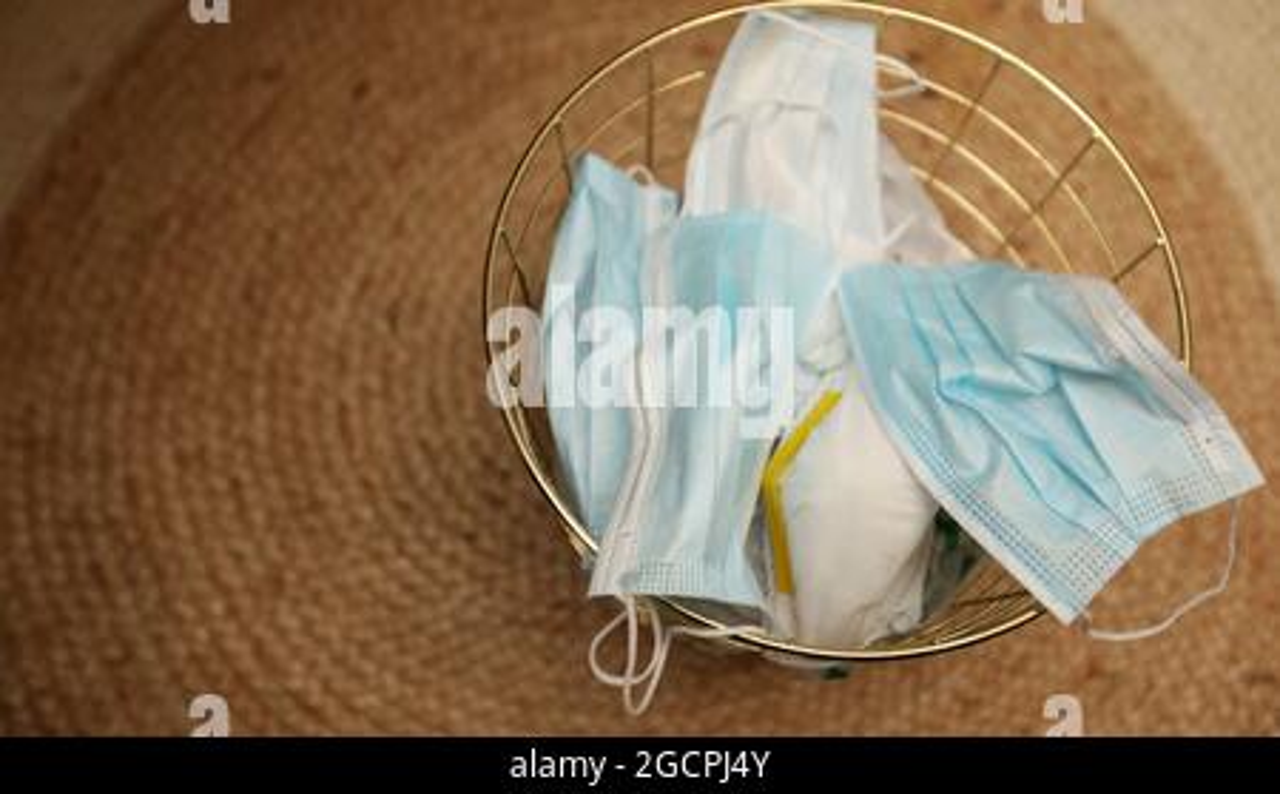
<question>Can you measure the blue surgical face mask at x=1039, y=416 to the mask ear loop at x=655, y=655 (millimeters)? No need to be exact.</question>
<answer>194</answer>
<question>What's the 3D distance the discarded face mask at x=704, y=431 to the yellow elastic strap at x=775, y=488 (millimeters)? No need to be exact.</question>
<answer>39</answer>
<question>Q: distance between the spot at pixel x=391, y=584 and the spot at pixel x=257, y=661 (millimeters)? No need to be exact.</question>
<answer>75</answer>
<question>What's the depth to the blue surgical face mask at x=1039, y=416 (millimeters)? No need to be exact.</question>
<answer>784</answer>
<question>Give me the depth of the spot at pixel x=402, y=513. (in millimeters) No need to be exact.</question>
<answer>921</answer>
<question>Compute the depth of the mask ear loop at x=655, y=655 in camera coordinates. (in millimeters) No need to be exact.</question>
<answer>779</answer>
